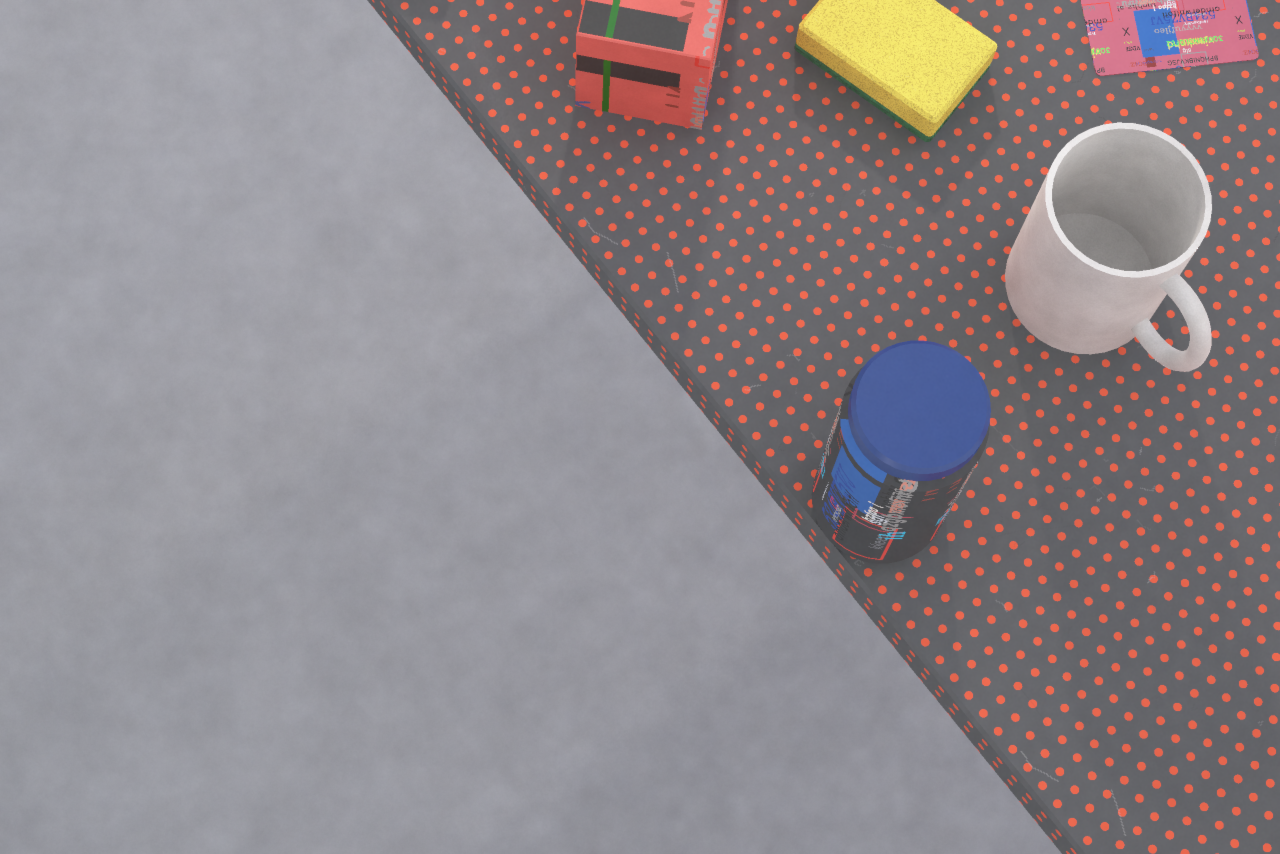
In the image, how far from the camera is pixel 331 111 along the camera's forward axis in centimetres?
224.8

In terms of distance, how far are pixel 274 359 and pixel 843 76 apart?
3.430ft

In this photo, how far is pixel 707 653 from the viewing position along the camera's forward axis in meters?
2.104

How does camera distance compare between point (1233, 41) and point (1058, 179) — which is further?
point (1233, 41)

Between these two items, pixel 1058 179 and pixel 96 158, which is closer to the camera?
pixel 1058 179

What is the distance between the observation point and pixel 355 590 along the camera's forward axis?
2.112 metres

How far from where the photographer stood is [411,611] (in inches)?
82.97

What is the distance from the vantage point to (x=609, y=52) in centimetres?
116.3

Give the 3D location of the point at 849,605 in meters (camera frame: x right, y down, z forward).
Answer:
(0.183, 0.156, 2.121)

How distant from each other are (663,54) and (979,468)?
0.251m

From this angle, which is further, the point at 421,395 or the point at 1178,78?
the point at 421,395

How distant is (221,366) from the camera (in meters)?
2.169

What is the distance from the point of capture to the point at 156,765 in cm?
206.0

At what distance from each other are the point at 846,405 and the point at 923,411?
0.036m

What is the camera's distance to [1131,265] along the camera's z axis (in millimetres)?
1207

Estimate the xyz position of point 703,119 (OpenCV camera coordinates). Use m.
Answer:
(0.032, -0.155, 1.224)

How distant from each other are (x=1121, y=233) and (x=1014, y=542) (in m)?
0.170
